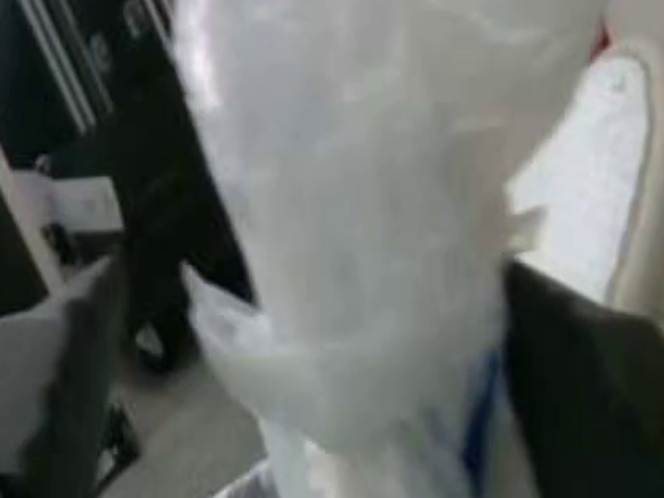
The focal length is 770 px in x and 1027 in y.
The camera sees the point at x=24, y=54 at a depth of 3.20 m.
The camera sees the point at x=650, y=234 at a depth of 0.16 m.
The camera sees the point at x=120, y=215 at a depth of 1.58 m.
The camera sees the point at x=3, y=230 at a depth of 1.37 m.
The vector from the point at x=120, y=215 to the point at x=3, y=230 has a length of 0.27 m.
